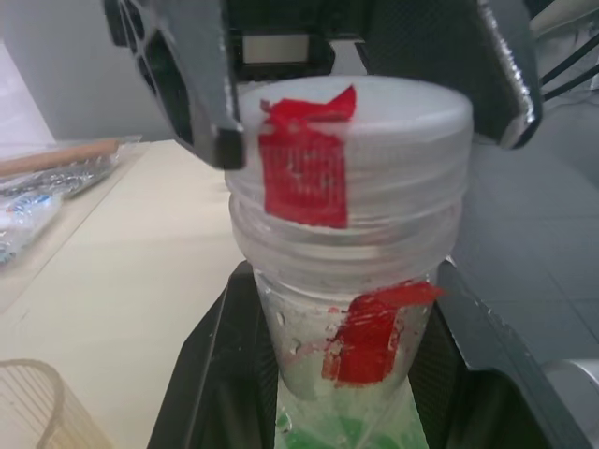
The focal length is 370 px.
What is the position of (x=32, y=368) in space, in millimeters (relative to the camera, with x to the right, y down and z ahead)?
(-104, 57, 143)

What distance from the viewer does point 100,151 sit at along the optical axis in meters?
0.537

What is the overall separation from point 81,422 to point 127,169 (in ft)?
1.514

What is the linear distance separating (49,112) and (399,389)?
878mm

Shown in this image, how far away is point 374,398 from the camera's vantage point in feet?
0.217

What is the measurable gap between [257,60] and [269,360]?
8.0 cm

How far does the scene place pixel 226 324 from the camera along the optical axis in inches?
2.37

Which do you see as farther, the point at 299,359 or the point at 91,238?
the point at 91,238

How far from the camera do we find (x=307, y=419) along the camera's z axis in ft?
0.239

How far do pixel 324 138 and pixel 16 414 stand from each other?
18.0 centimetres

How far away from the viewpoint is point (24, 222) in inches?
14.50

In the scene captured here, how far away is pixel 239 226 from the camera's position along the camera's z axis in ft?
0.189

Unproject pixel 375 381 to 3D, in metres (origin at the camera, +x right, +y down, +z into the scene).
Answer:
(0.013, 0.027, 0.063)

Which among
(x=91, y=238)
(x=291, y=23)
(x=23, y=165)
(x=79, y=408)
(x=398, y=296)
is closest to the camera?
(x=398, y=296)

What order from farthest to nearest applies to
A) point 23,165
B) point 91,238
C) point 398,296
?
point 23,165 > point 91,238 > point 398,296

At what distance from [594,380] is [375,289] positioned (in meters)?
0.344

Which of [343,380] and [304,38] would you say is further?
[304,38]

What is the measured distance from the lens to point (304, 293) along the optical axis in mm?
56

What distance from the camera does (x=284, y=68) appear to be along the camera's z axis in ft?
0.344

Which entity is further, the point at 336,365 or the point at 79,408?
the point at 79,408

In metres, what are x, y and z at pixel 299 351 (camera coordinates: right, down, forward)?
(0.000, 0.021, 0.062)

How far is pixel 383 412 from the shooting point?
71 mm

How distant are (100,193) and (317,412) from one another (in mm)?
503
